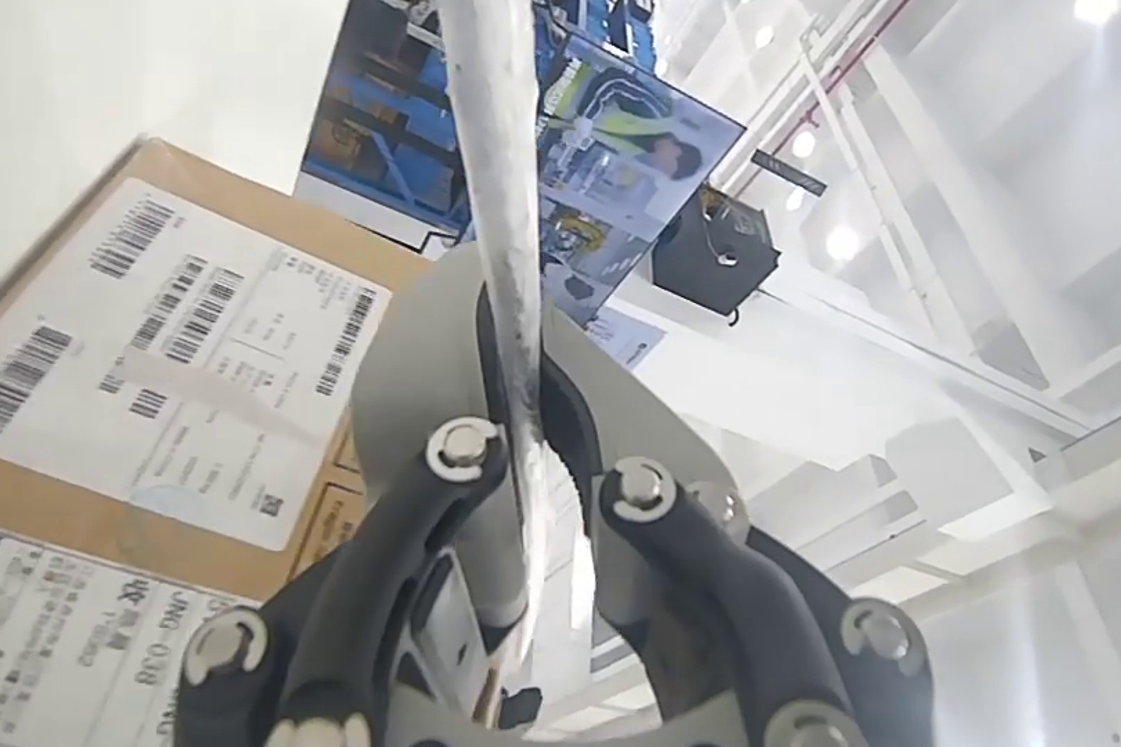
Is the printed label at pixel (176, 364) narrow enough for fingers limited to a 6 cm opening?
A: Yes
B: No
Answer: B: No
left or right: which way should the printed label move to be centred horizontally in the shot?
A: right
B: left
Answer: A: right
